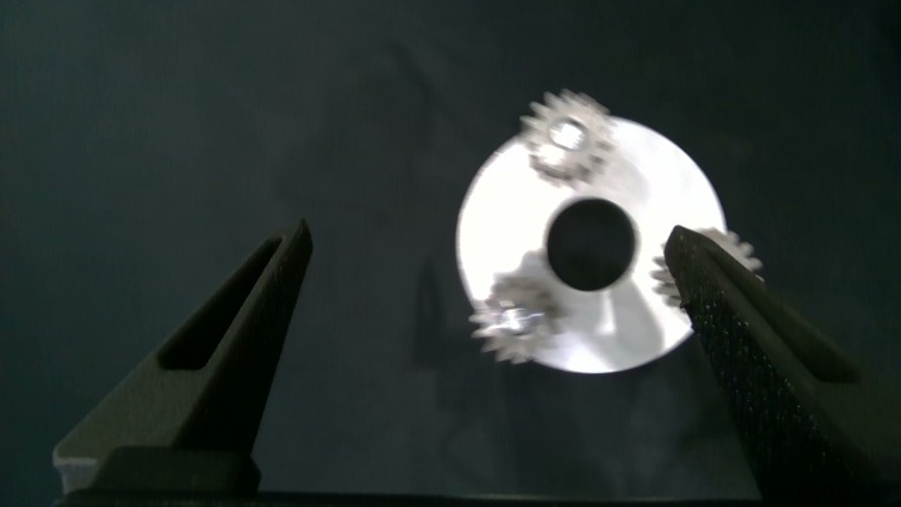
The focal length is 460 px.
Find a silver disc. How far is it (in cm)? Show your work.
Position in the image: (621, 324)
Edges: (542, 364), (627, 120)
Size in pixels = sqrt((627 - 542)^2 + (364 - 120)^2) = 258 px
Physical size ≈ 13.5 cm
Distance from the camera = focal length * physical size / size in pixels = 460 * 13.5 / 258 = 24.1 cm
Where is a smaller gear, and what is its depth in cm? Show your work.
Position in the image: (565, 135)
Edges: (521, 139), (608, 134)
Size in pixels = sqrt((608 - 521)^2 + (139 - 134)^2) = 87 px
Physical size ≈ 4.0 cm
Distance from the camera = focal length * physical size / size in pixels = 460 * 4.0 / 87 = 21.1 cm
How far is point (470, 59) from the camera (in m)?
0.256
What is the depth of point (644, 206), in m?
0.236
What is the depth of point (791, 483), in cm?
7.6
